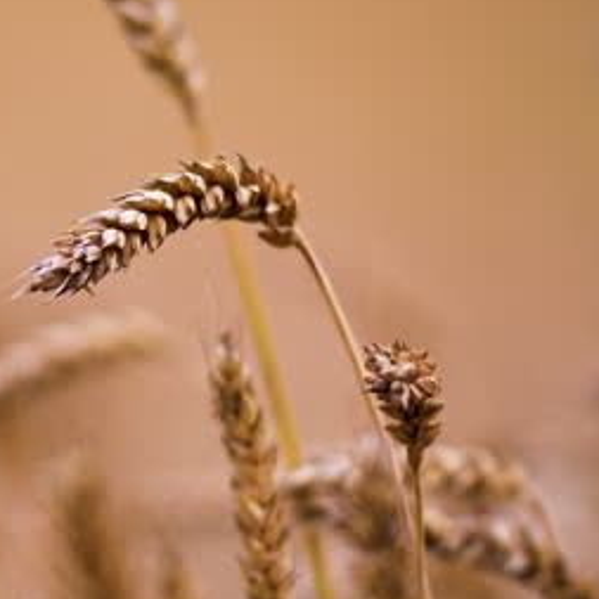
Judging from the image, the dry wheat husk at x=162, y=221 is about 3.1 inches long.
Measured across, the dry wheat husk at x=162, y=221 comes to 0.6 inches.
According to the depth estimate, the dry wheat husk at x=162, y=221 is 16.9 inches from the camera.
